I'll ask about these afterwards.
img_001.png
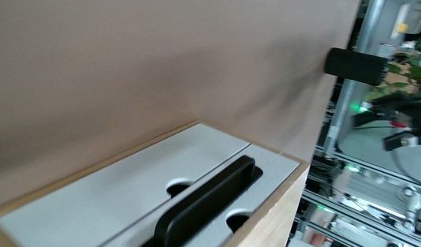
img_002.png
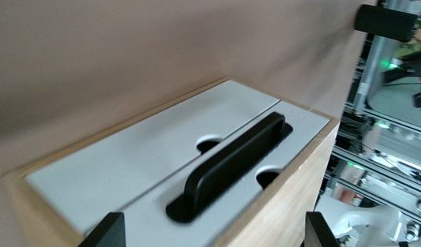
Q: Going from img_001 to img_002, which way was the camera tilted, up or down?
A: down
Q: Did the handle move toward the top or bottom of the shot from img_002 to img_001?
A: bottom
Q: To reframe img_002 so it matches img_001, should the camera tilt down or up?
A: up
